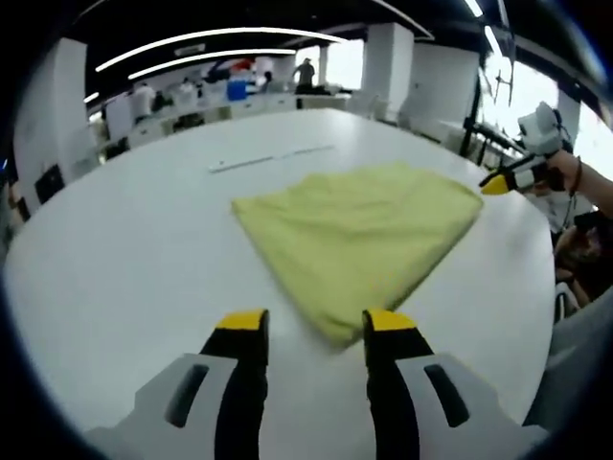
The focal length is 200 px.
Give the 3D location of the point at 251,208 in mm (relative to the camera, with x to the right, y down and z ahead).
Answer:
(-78, -22, 244)

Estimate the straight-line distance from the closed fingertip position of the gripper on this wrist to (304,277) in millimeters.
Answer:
46

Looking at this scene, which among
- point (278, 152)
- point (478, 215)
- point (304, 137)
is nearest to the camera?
point (478, 215)

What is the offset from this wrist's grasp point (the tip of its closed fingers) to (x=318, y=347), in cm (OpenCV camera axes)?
(0.5, 3.5, 0.1)

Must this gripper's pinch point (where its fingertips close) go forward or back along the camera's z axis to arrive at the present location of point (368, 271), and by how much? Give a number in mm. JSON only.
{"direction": "forward", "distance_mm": 53}

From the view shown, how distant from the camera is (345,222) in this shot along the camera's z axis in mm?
225

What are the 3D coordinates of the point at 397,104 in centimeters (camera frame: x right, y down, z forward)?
(173.5, -253.9, 348.4)

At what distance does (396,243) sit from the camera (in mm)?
206

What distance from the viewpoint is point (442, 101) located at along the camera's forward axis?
10.567ft

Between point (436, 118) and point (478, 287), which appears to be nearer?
point (478, 287)

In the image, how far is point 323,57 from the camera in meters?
4.430

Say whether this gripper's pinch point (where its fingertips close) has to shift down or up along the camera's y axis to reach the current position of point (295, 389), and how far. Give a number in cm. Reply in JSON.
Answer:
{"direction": "down", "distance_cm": 5.5}

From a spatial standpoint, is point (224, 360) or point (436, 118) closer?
point (224, 360)

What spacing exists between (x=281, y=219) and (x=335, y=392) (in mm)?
179

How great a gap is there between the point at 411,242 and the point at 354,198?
9.6 cm

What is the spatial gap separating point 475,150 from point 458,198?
5.853ft

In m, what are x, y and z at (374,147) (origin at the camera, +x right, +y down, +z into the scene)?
(0.156, -0.203, 0.482)

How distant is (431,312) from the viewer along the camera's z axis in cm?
14.3

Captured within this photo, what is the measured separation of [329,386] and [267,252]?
0.130m

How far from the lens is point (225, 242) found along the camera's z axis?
0.200 metres

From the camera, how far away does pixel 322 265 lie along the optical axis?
0.179 metres

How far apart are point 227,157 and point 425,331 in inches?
17.47

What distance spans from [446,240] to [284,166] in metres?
0.288

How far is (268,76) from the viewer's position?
3784 millimetres

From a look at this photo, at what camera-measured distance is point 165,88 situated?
11.988ft

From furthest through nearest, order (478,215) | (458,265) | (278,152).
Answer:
1. (278,152)
2. (478,215)
3. (458,265)
